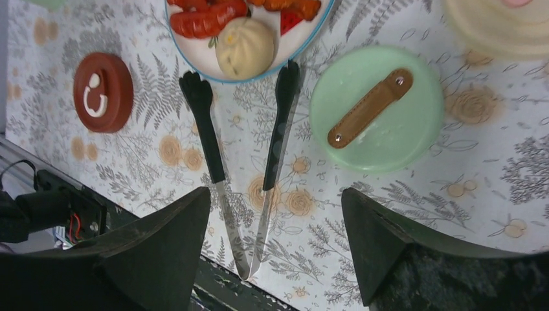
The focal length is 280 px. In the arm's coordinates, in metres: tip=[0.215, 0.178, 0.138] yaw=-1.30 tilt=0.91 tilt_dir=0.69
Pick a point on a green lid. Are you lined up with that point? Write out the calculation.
Green lid: pixel (399, 135)
Going straight down, the gripper lands at: (341, 168)
Gap right in the image: about 0.051 m
Gap up in the image: about 0.030 m
Image right, in the arm's axes = (cos(yaw), sin(yaw)) = (cos(-1.30), sin(-1.30)) = (0.267, -0.964)
Image up, in the arm's axes = (-sin(yaw), cos(yaw)) = (0.964, 0.267)
Move = gap right * image right + gap up * image up = 0.051 * (0.267, -0.964) + 0.030 * (0.964, 0.267) = (0.043, -0.041) m
Target = tip + move = (0.215, 0.178) + (0.043, -0.041) = (0.258, 0.137) m
Distance to move = sqrt(0.043^2 + (-0.041)^2) = 0.059 m
Lined up (within 0.02 m)? 0.059 >= 0.02, so no
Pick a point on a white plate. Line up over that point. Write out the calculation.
White plate: pixel (199, 54)
Going straight down, the gripper lands at: (341, 168)
Gap right in the image: about -0.158 m
Gap up in the image: about 0.124 m
Image right, in the arm's axes = (cos(yaw), sin(yaw)) = (cos(-1.30), sin(-1.30)) = (0.267, -0.964)
Image up, in the arm's axes = (-sin(yaw), cos(yaw)) = (0.964, 0.267)
Move = gap right * image right + gap up * image up = -0.158 * (0.267, -0.964) + 0.124 * (0.964, 0.267) = (0.077, 0.185) m
Target = tip + move = (0.215, 0.178) + (0.077, 0.185) = (0.292, 0.363) m
Distance to move = sqrt(0.077^2 + 0.185^2) = 0.200 m
Lined up before moving (within 0.02 m)? 0.200 >= 0.02, so no
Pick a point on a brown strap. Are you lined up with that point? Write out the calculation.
Brown strap: pixel (390, 90)
Going straight down, the gripper lands at: (341, 168)
Gap right in the image: about 0.046 m
Gap up in the image: about 0.063 m
Image right, in the arm's axes = (cos(yaw), sin(yaw)) = (cos(-1.30), sin(-1.30)) = (0.267, -0.964)
Image up, in the arm's axes = (-sin(yaw), cos(yaw)) = (0.964, 0.267)
Move = gap right * image right + gap up * image up = 0.046 * (0.267, -0.964) + 0.063 * (0.964, 0.267) = (0.073, -0.028) m
Target = tip + move = (0.215, 0.178) + (0.073, -0.028) = (0.288, 0.150) m
Distance to move = sqrt(0.073^2 + (-0.028)^2) = 0.078 m
Lined up (within 0.02 m)? 0.078 >= 0.02, so no
